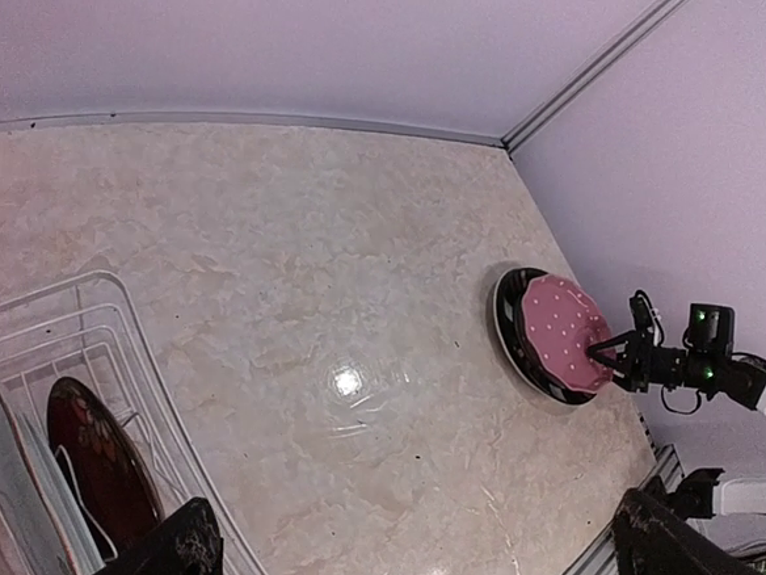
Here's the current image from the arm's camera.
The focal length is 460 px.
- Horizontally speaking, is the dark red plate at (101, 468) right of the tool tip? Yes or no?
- no
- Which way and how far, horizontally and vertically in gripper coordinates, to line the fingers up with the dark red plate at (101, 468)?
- 20.4 cm to the left and 12.3 cm down
